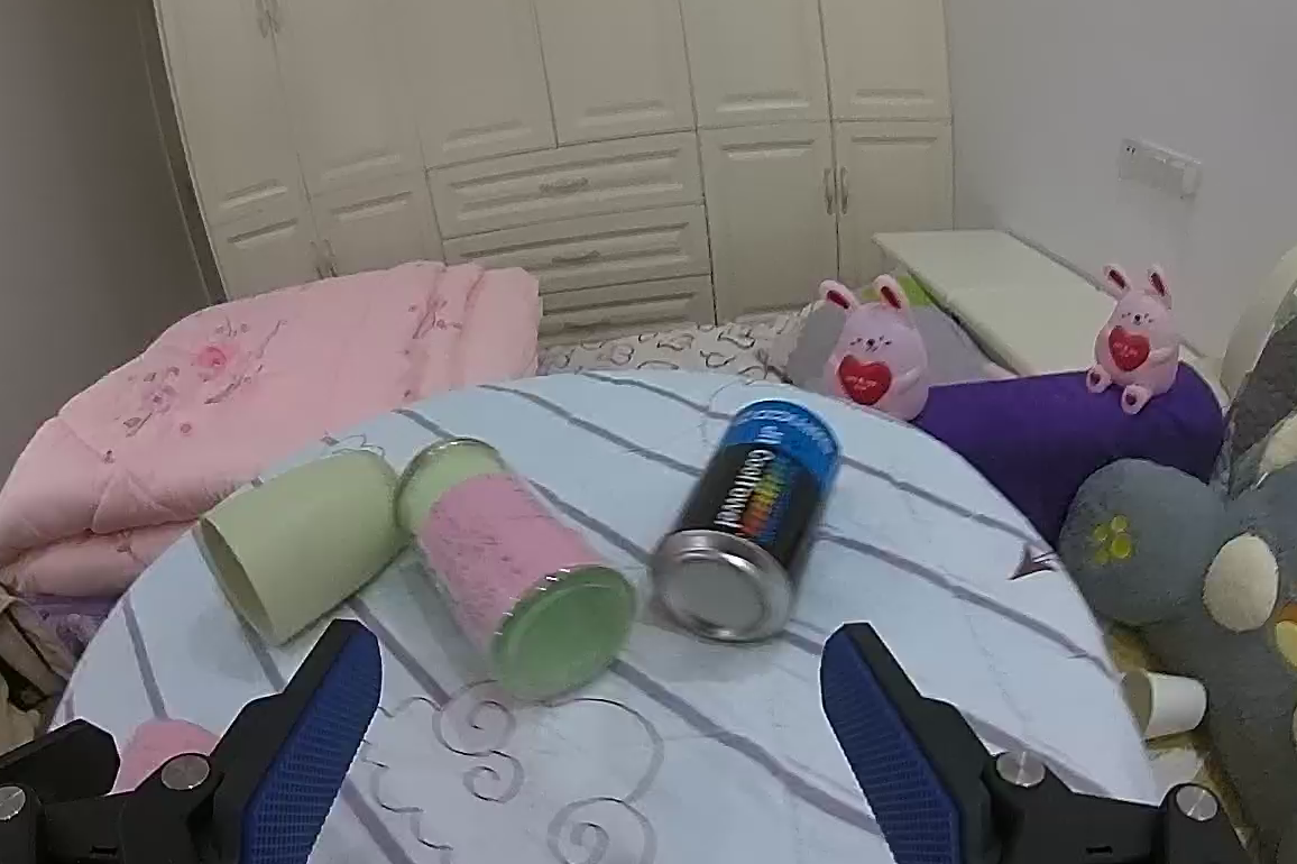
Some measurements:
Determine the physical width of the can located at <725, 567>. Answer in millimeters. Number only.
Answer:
57
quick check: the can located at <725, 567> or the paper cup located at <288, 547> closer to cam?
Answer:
can
